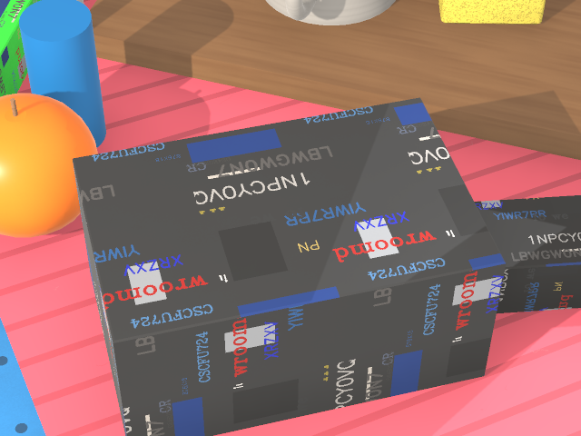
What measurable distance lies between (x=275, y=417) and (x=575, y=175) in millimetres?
240

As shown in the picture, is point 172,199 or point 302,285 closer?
point 302,285

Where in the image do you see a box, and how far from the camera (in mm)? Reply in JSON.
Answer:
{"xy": [286, 270], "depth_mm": 567}

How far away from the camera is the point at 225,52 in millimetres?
777

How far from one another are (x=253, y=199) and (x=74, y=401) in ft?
0.434

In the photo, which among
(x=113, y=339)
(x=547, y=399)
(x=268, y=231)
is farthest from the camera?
(x=547, y=399)

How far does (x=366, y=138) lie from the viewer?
62.6 centimetres

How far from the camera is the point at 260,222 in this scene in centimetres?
58.7

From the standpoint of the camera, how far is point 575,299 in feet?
2.154

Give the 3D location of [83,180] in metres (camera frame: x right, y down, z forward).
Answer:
(-0.097, -0.018, 0.605)

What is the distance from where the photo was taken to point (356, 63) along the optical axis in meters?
0.771

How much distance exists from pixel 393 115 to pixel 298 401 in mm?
149

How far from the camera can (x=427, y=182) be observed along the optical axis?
1.987ft

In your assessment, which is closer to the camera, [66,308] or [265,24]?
[66,308]

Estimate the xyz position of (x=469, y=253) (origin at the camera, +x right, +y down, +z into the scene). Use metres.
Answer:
(0.080, 0.016, 0.574)

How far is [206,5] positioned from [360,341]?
306 millimetres

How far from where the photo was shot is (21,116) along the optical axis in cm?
65.5

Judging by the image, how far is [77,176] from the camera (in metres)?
0.607
